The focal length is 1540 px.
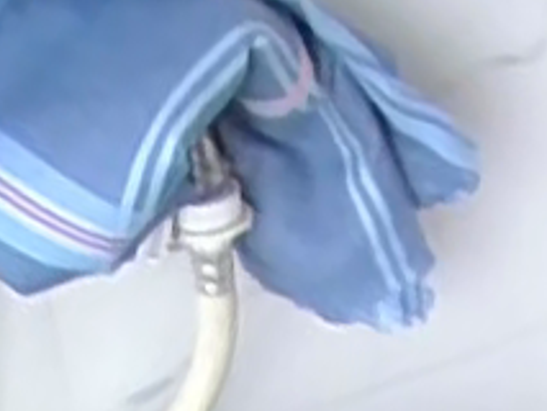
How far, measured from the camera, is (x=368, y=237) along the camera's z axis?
2.229ft

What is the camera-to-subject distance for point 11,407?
79.2 cm

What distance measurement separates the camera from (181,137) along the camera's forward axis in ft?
1.836

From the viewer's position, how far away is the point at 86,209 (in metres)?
0.577

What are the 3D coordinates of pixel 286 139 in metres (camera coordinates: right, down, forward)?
(0.006, -0.029, 0.681)

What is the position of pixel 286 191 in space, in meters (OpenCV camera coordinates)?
(0.006, -0.006, 0.688)

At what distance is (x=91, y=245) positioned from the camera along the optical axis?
58.2 centimetres

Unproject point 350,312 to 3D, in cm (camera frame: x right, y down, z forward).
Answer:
(3.5, 4.9, 70.4)

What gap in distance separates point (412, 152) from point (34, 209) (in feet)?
0.586

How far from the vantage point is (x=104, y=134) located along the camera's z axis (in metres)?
0.589

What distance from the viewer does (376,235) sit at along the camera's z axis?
0.680 meters

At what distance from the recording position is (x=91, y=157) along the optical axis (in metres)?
0.585

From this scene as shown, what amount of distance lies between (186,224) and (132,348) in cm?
15.5

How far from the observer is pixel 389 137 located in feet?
2.206

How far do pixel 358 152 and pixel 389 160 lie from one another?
16 millimetres

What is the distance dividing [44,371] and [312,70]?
0.242 metres

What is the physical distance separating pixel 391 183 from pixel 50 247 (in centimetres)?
16.5

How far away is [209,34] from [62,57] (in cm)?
6.2

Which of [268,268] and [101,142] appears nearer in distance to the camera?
[101,142]
